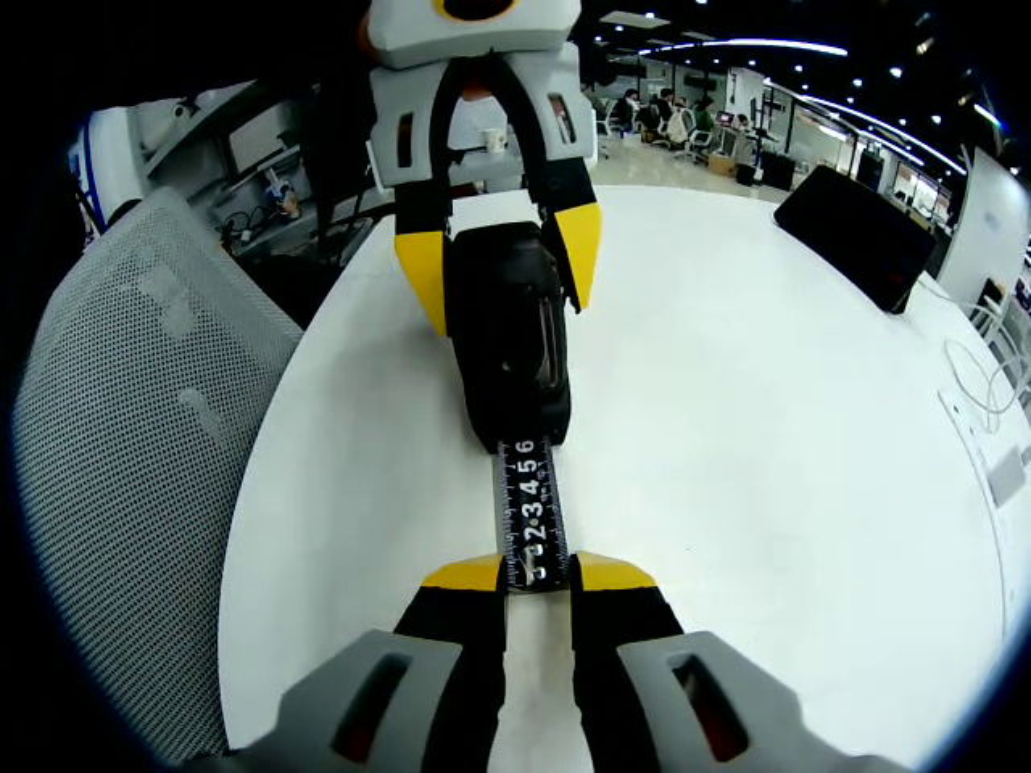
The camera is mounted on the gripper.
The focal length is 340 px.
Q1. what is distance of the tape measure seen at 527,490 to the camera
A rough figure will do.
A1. Approx. 134mm

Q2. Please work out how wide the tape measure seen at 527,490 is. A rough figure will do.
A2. Approx. 24mm

